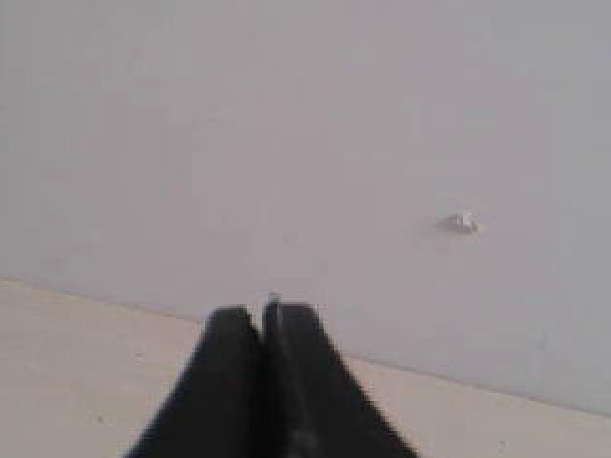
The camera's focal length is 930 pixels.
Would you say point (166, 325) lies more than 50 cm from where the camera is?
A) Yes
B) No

A)

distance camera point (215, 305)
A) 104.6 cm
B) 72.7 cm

B)

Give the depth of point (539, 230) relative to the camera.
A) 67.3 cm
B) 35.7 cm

A)

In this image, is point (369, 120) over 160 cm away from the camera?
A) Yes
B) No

B)

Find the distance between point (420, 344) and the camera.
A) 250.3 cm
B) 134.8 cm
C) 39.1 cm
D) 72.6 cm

D)

